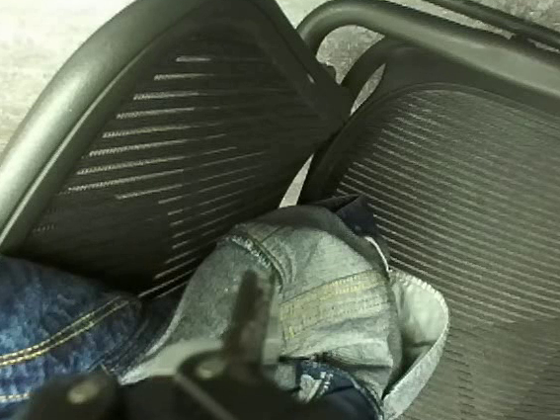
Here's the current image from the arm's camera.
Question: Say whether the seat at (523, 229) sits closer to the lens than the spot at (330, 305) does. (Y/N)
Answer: N

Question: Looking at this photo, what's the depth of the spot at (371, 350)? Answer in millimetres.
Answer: Approx. 570 millimetres

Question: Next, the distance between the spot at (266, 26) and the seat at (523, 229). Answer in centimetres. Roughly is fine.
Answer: Approx. 54 centimetres

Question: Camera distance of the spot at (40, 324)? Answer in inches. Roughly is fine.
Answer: Approx. 13 inches

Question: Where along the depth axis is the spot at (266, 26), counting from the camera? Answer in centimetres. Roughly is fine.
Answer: Approx. 42 centimetres

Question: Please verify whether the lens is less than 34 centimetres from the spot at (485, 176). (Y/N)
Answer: N

